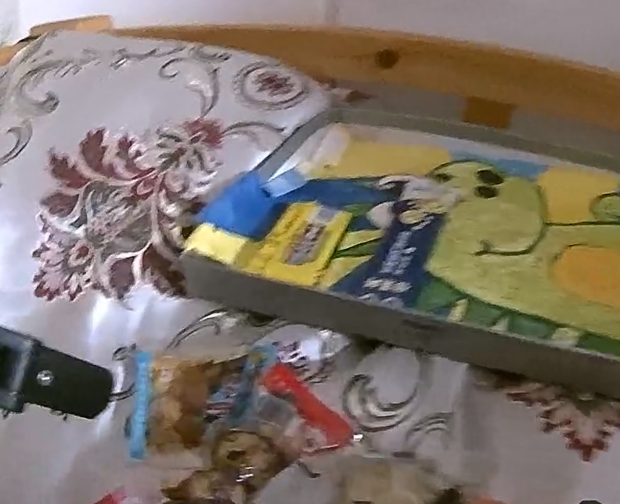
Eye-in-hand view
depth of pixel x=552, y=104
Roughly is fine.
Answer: 52 centimetres, roughly.
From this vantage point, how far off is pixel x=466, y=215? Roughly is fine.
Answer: Looks like 45 centimetres.
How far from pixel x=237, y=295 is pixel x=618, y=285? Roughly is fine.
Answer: Around 26 centimetres, point to point.
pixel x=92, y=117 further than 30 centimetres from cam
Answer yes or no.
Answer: yes
